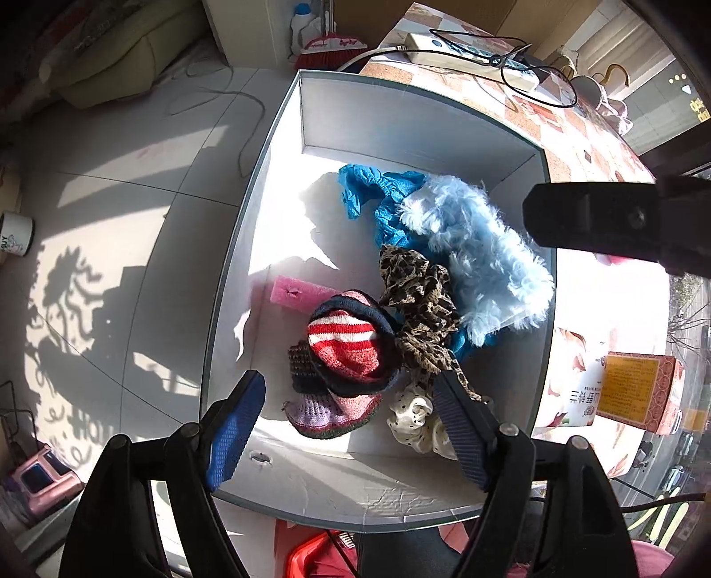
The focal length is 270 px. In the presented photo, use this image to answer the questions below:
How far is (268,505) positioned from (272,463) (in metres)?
0.05

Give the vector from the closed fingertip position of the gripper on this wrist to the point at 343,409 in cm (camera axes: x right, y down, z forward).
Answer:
(-0.3, 3.4, 3.6)

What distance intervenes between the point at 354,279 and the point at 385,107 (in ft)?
0.48

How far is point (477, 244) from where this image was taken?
0.542ft

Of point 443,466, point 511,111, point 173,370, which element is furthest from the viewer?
point 173,370

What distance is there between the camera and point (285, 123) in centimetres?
15.3

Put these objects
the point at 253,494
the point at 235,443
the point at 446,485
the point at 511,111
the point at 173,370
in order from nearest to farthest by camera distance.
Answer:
the point at 235,443, the point at 253,494, the point at 446,485, the point at 511,111, the point at 173,370

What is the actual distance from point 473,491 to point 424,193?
233 mm

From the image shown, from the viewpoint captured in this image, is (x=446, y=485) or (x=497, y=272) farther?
(x=446, y=485)

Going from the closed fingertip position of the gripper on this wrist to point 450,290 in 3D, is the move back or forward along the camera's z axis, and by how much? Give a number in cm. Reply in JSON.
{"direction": "forward", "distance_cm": 3.7}

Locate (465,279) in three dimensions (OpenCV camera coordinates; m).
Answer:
(0.074, -0.015, 0.162)

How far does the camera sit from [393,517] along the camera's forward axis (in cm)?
13.4

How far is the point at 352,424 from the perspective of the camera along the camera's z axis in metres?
0.18

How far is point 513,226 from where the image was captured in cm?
20.1

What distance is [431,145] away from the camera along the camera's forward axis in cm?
20.3

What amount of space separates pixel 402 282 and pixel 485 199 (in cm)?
10.0

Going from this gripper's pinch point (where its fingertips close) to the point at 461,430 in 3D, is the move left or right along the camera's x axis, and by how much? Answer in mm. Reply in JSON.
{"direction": "right", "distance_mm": 39}

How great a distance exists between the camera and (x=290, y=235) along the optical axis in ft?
0.75

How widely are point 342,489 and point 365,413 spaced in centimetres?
6.1

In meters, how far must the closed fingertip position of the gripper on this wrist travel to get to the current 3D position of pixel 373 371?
0.02

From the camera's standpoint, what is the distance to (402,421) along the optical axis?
17.6 centimetres

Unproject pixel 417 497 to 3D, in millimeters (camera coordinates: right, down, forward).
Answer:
(50, 141, 158)

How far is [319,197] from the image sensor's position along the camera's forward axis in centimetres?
23.2

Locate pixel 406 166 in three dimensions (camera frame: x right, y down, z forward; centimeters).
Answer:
(5.7, -13.5, 24.0)

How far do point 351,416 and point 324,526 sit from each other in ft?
0.25

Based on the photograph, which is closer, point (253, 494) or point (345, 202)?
point (253, 494)

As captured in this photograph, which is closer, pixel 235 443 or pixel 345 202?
pixel 235 443
